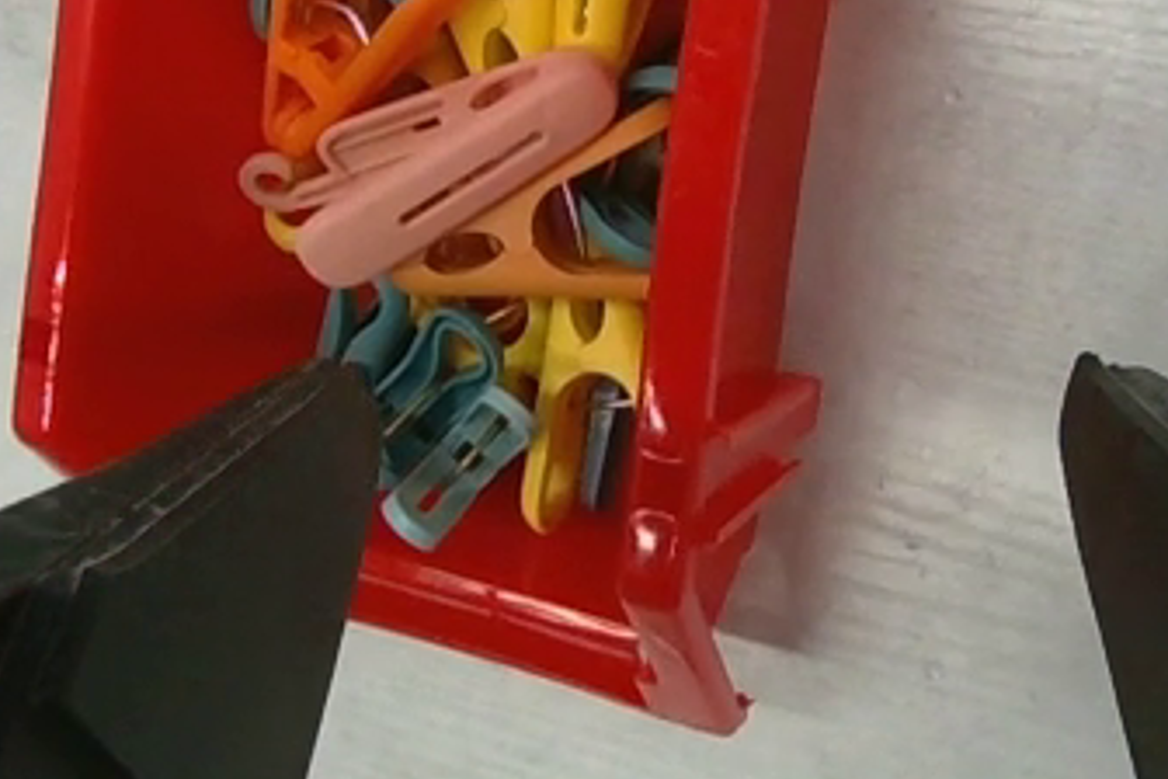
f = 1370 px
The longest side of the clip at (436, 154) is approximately 2 inches.
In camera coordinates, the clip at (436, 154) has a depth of 9 inches.
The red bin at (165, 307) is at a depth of 10 inches.
